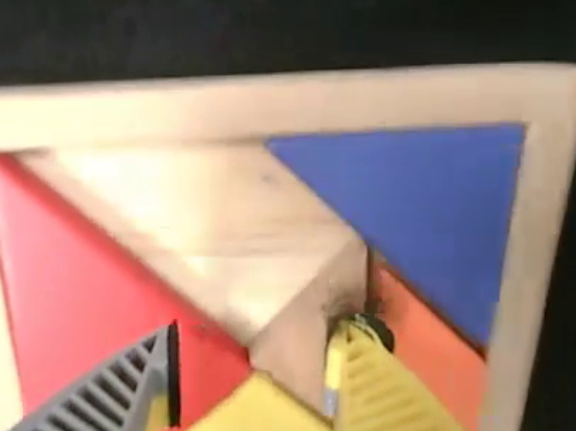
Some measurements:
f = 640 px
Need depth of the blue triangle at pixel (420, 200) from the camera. 12.6 centimetres
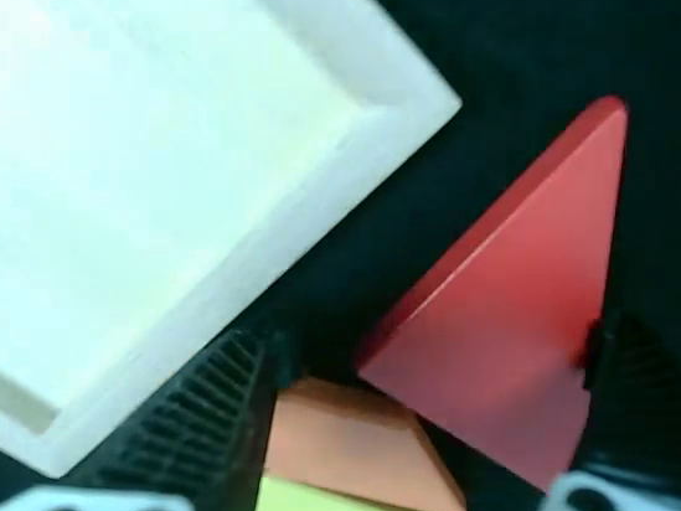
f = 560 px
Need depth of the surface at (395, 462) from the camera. 13.0 centimetres
